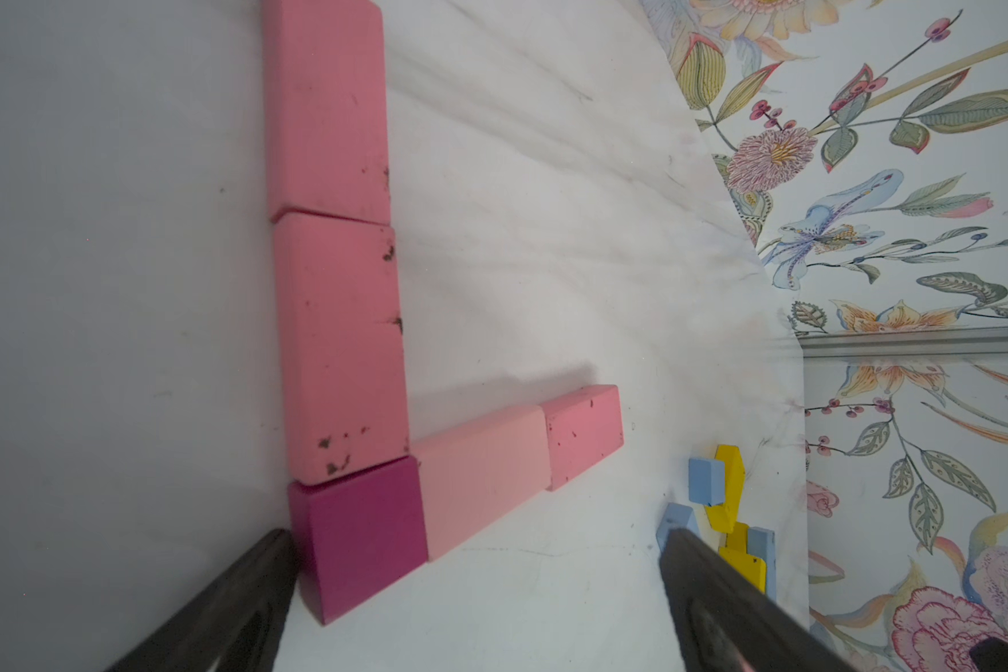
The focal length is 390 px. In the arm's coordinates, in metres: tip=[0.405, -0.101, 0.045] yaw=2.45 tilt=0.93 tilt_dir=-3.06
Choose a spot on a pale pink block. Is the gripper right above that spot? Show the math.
Pale pink block: at (483, 462)
Spot straight below the gripper: (430, 530)
Gap right in the image ≈ 0.021 m
Gap up in the image ≈ 0.016 m
Image right, in the arm's axes = (cos(yaw), sin(yaw)) = (cos(2.45), sin(2.45)) = (-0.770, 0.638)
Image up, in the arm's axes = (-sin(yaw), cos(yaw)) = (-0.638, -0.770)
Move = gap right · image right + gap up · image up = 0.021 · (-0.770, 0.638) + 0.016 · (-0.638, -0.770) = (-0.026, 0.001) m
Goal = tip + move = (0.405, -0.101) + (-0.026, 0.001) = (0.379, -0.100) m
Length of the move = √((-0.026)² + 0.001²) = 0.026 m
Lined up (within 0.02 m)? 0.026 ≥ 0.02, so no
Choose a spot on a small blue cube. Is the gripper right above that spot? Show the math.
Small blue cube: at (705, 471)
Spot straight below the gripper: (430, 530)
Gap right in the image ≈ 0.245 m
Gap up in the image ≈ -0.018 m, after correcting for the viewing angle (in raw pixels, the point is above the landing spot)
Image right, in the arm's axes = (cos(yaw), sin(yaw)) = (cos(2.45), sin(2.45)) = (-0.770, 0.638)
Image up, in the arm's axes = (-sin(yaw), cos(yaw)) = (-0.638, -0.770)
Move = gap right · image right + gap up · image up = 0.245 · (-0.770, 0.638) + (-0.018) · (-0.638, -0.770) = (-0.177, 0.170) m
Goal = tip + move = (0.405, -0.101) + (-0.177, 0.170) = (0.228, 0.069) m
Length of the move = √((-0.177)² + 0.170²) = 0.245 m
Lined up (within 0.02 m)? 0.245 ≥ 0.02, so no
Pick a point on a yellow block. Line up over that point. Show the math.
Yellow block: at (720, 514)
Spot straight below the gripper: (430, 530)
Gap right in the image ≈ 0.276 m
Gap up in the image ≈ -0.052 m, after correcting for the viewing angle (in raw pixels, the point is above the landing spot)
Image right, in the arm's axes = (cos(yaw), sin(yaw)) = (cos(2.45), sin(2.45)) = (-0.770, 0.638)
Image up, in the arm's axes = (-sin(yaw), cos(yaw)) = (-0.638, -0.770)
Move = gap right · image right + gap up · image up = 0.276 · (-0.770, 0.638) + (-0.052) · (-0.638, -0.770) = (-0.179, 0.216) m
Goal = tip + move = (0.405, -0.101) + (-0.179, 0.216) = (0.226, 0.115) m
Length of the move = √((-0.179)² + 0.216²) = 0.281 m
Lined up already (within 0.02 m)? 0.281 ≥ 0.02, so no
